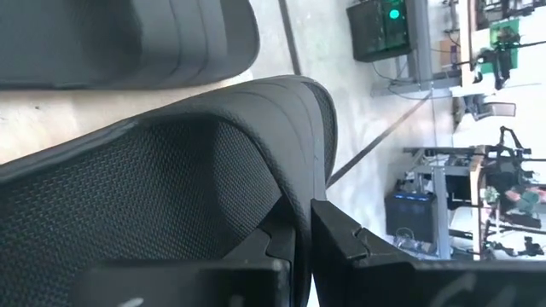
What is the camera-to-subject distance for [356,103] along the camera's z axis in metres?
2.523

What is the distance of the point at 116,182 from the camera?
0.396ft

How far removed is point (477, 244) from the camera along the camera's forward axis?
112.77 inches

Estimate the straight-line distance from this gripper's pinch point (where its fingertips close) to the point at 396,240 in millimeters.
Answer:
3390

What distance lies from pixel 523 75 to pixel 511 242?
2669 millimetres

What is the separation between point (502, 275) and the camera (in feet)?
0.116

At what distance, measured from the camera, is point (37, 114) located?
13.6cm

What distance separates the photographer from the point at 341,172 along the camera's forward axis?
2.337 meters

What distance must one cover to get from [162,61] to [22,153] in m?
0.083

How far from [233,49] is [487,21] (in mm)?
2907

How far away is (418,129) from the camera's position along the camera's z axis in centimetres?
392.5

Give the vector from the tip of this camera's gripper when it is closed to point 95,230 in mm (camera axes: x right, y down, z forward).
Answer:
(-85, 13, 6)

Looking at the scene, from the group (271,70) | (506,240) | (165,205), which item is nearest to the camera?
(165,205)

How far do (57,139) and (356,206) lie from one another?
2.594 m

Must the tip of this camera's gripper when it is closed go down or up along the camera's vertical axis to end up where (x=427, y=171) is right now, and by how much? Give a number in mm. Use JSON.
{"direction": "down", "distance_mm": 163}

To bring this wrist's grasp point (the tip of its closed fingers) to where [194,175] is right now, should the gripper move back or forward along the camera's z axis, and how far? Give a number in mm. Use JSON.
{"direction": "forward", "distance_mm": 33}

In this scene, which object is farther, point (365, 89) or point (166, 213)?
point (365, 89)

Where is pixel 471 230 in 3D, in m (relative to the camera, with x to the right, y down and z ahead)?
(2.147, 0.821, 2.982)

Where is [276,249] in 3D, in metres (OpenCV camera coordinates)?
(0.001, 0.021, 0.063)

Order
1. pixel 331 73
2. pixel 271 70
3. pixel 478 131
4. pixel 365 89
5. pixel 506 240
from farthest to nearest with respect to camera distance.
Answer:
pixel 478 131 → pixel 506 240 → pixel 365 89 → pixel 331 73 → pixel 271 70

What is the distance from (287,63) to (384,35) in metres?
1.077

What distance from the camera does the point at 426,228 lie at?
2844 millimetres

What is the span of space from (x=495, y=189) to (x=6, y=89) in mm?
3726

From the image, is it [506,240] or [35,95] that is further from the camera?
[506,240]

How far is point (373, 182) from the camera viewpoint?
2.812 meters

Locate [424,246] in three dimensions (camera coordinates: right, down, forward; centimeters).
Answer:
(160.7, 97.1, 293.6)

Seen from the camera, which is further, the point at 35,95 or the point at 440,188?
the point at 440,188
